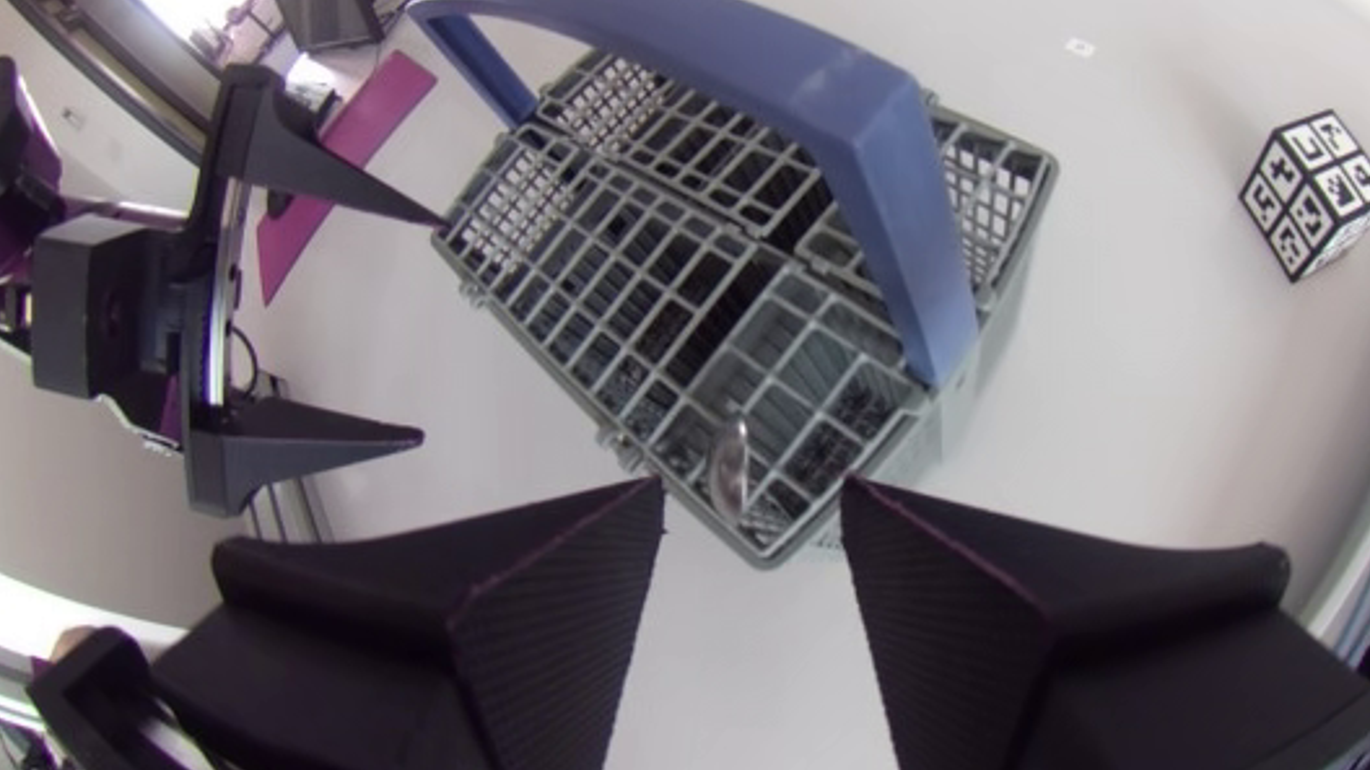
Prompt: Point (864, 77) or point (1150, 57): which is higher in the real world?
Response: It's point (864, 77).

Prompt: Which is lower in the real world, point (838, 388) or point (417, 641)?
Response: It's point (838, 388).

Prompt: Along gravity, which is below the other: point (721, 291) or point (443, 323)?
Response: Point (443, 323) is lower.

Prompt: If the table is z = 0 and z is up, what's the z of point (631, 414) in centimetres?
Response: It's 12.0 cm up.

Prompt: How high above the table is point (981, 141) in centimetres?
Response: It's 12.0 cm up.

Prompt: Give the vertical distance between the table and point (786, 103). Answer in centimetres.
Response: Its height is 20.9 cm.

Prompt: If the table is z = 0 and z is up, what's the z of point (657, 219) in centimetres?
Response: It's 12.1 cm up.

